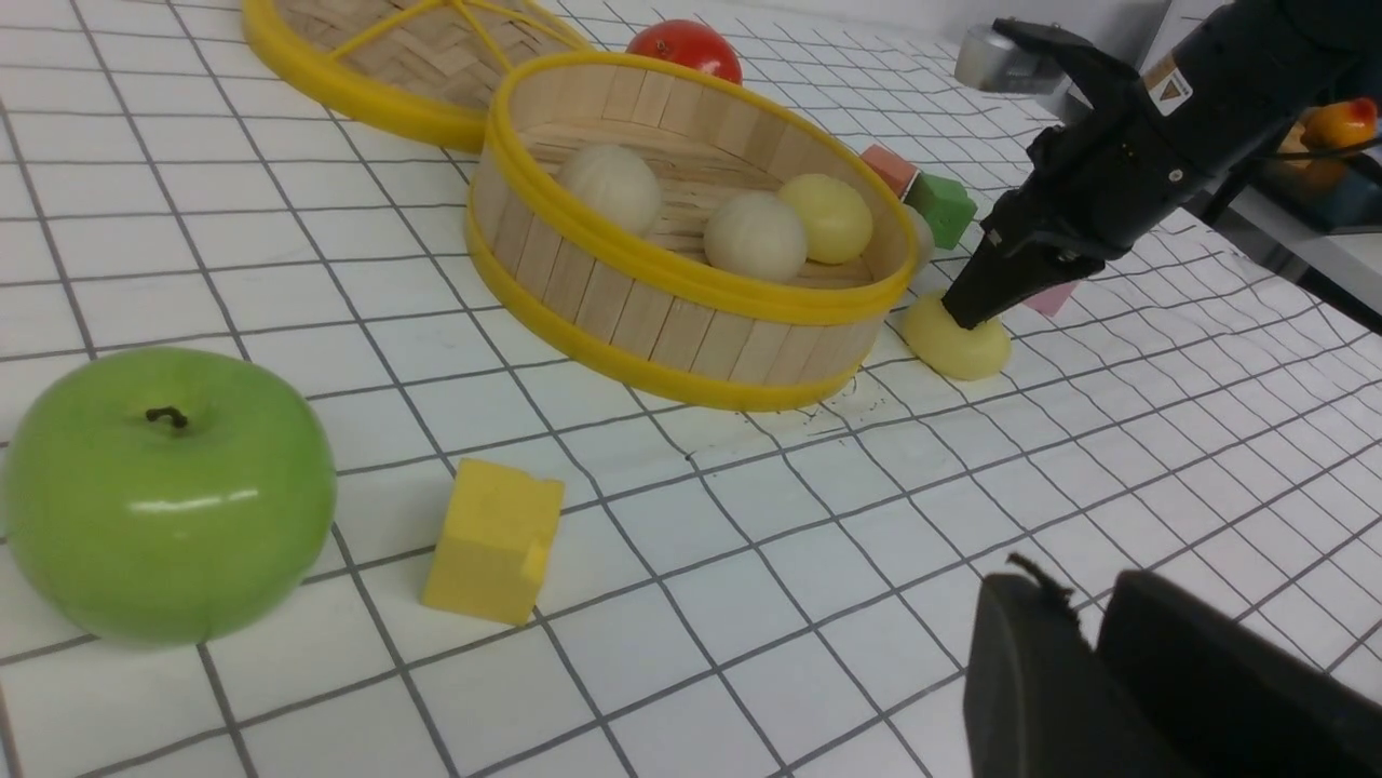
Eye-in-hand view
Q: is the steamer basket seen at (x=691, y=285) over 0.09 metres wide
(yes/no)
A: Yes.
Q: Say the depth of the green cube seen at (x=940, y=206).
A: 0.620 metres.
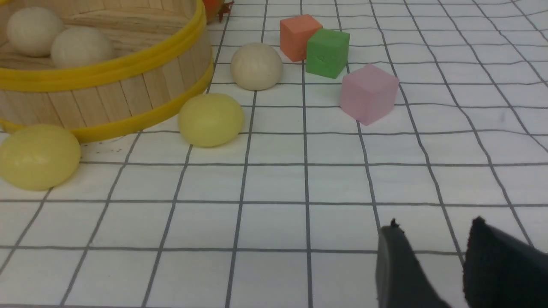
Q: is the yellow bun seen at (x=210, y=119) over 0.02 metres wide
(yes/no)
A: Yes.
Q: Say the depth of the yellow bun seen at (x=210, y=119).
A: 0.306 metres.
